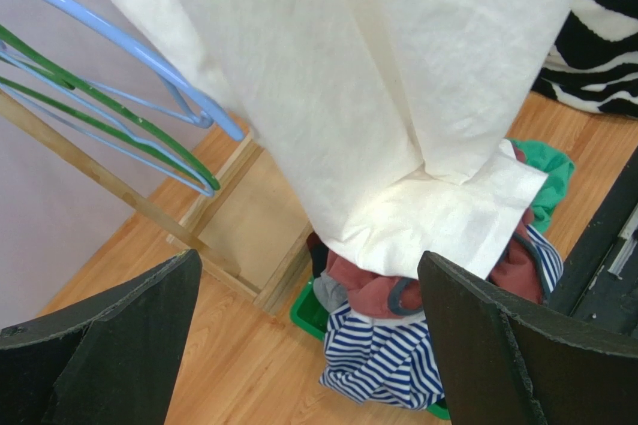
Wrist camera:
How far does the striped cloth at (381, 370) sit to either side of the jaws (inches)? 3.0 in to the right.
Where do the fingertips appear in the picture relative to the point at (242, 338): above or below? Above.
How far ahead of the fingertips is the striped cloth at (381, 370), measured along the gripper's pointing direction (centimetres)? ~5.9 cm.
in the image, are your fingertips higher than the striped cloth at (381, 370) Yes.
